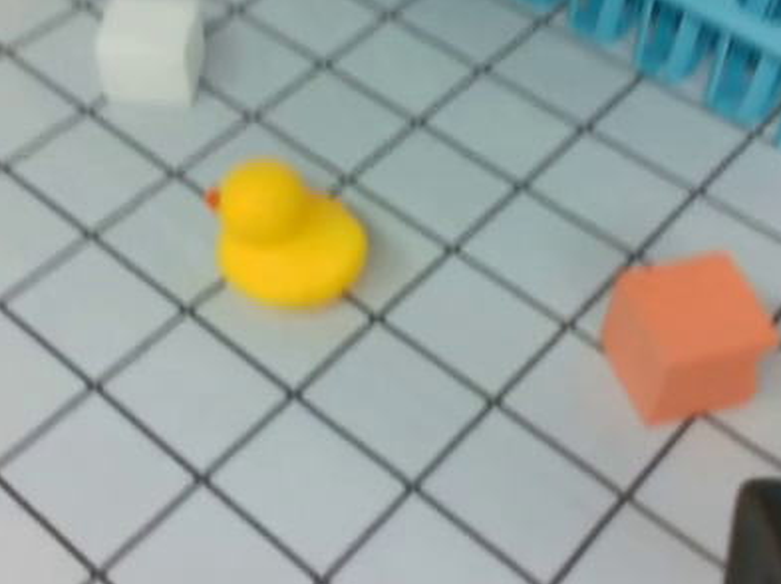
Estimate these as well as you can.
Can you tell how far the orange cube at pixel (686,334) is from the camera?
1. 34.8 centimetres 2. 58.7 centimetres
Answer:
1. 34.8 centimetres
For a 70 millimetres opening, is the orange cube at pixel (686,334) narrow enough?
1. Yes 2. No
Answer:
1. Yes
